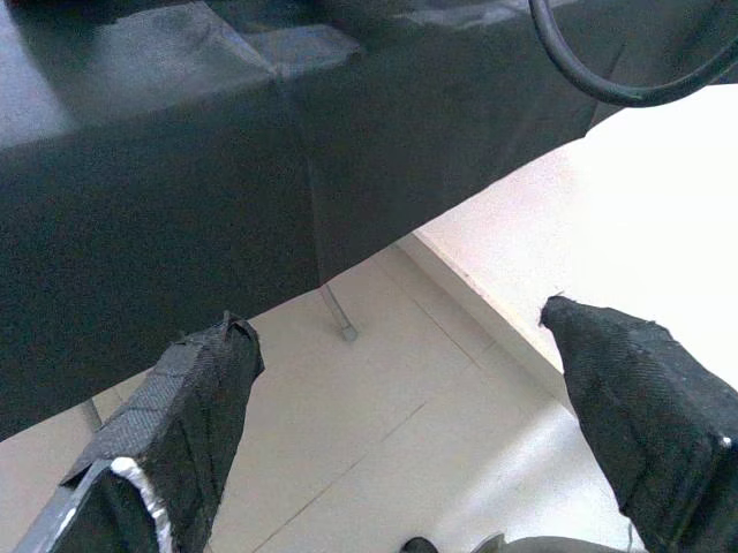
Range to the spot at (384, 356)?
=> It's 913 mm away.
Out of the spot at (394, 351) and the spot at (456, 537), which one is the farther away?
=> I'd go with the spot at (394, 351).
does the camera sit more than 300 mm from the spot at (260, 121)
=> Nope.
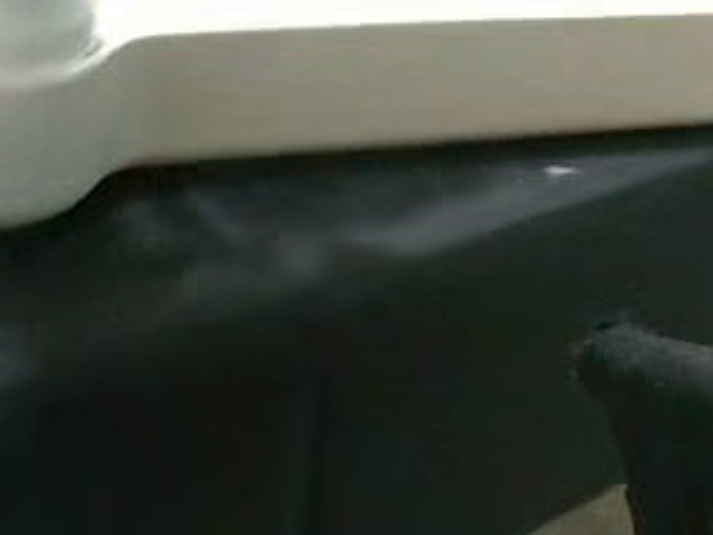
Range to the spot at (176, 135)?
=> It's 220 mm away.
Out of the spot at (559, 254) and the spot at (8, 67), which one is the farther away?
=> I'd go with the spot at (559, 254).
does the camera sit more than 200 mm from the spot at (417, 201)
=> Yep.
